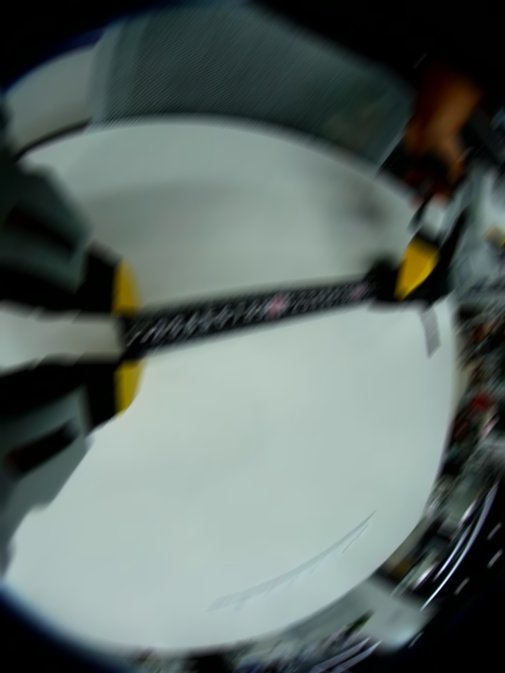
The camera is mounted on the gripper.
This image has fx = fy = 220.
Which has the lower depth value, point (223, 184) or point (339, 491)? point (223, 184)
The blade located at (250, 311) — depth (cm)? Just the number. 14.0
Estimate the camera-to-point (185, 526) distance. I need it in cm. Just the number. 13.1
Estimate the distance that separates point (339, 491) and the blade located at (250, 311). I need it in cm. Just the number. 22.9
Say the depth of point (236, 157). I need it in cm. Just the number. 15.2
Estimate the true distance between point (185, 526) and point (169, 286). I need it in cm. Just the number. 18.7
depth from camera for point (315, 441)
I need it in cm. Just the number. 17.8
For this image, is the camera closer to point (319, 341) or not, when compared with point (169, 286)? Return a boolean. false
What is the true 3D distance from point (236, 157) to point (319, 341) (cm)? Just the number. 18.3
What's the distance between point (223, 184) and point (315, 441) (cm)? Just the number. 23.2
